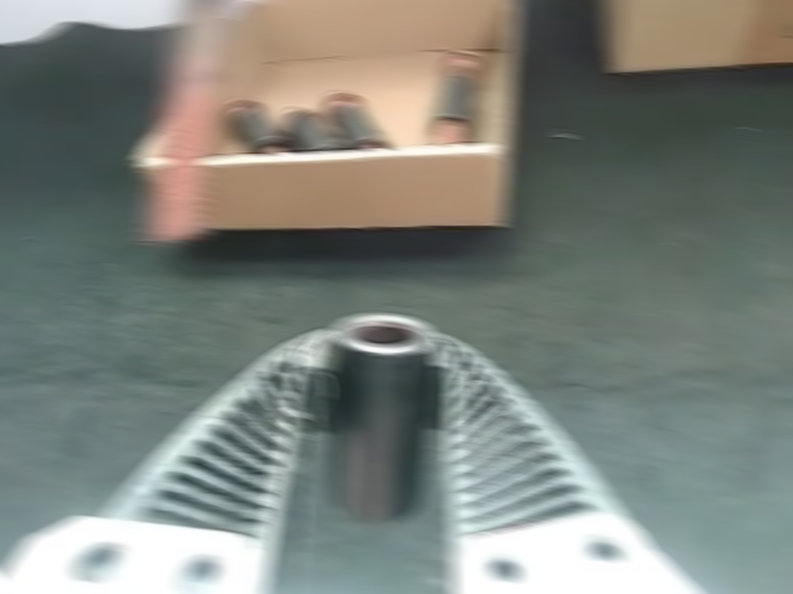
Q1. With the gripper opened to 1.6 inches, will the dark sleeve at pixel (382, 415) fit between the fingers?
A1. yes

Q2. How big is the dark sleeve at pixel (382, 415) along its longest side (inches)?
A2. 1.6

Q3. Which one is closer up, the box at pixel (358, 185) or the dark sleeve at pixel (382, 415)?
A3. dark sleeve

